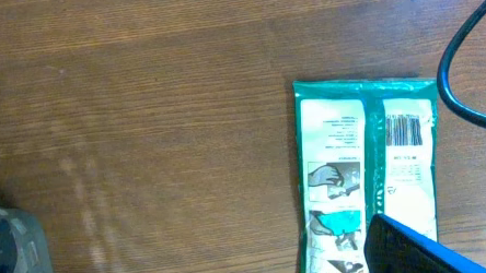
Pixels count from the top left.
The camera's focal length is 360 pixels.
**how far is the barcode off the gripper centerline, left or right?**
205 mm to the right

**How much more forward travel do the fingers need to be level with the barcode?**
around 236 mm

